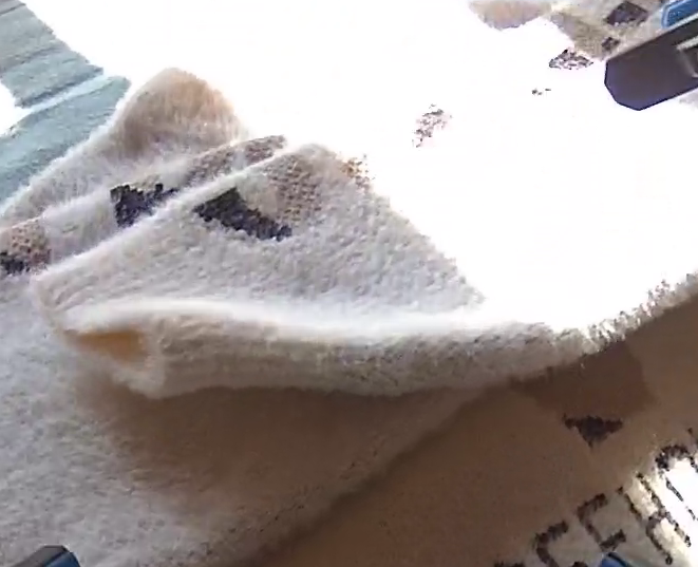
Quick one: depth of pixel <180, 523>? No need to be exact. about 219 mm
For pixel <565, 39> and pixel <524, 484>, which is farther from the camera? pixel <565, 39>
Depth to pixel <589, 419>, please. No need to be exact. about 258 mm
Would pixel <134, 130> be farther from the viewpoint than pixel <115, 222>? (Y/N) Y
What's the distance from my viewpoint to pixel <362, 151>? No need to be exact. about 325 mm
